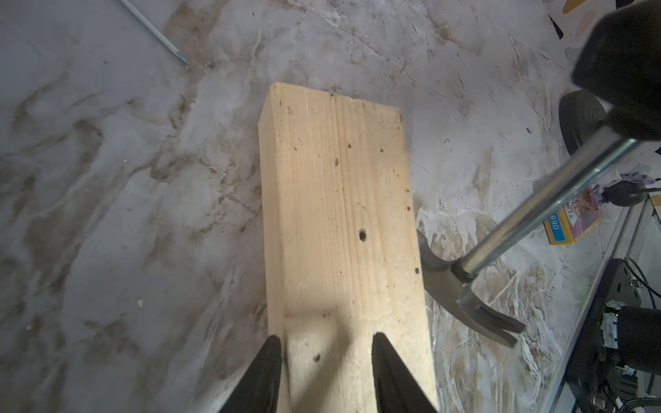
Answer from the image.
- less depth (the point at (x=524, y=278) vs the point at (x=140, y=83)): point at (x=140, y=83)
- less depth (the point at (x=587, y=220) vs the point at (x=203, y=44)): point at (x=203, y=44)
- less depth (the point at (x=437, y=359) vs the point at (x=504, y=362)): point at (x=437, y=359)
- the point at (x=339, y=38) camera range (cm): 17.8
- 3D distance between the point at (x=524, y=278) and the point at (x=339, y=38) (cm): 27.0
